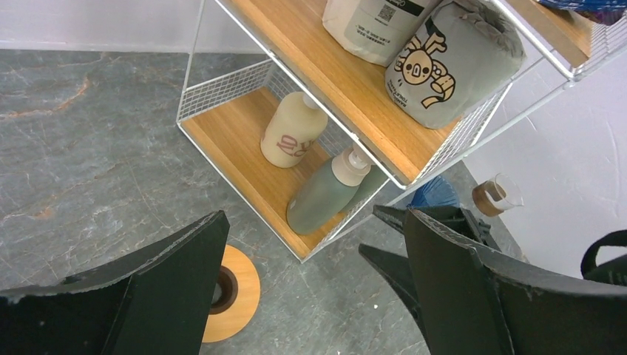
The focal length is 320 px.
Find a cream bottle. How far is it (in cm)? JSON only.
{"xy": [299, 121], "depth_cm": 46.0}
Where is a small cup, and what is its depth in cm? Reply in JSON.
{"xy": [497, 196], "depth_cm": 64.0}
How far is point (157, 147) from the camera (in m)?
0.481
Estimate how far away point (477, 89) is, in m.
0.321
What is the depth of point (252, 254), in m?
0.468
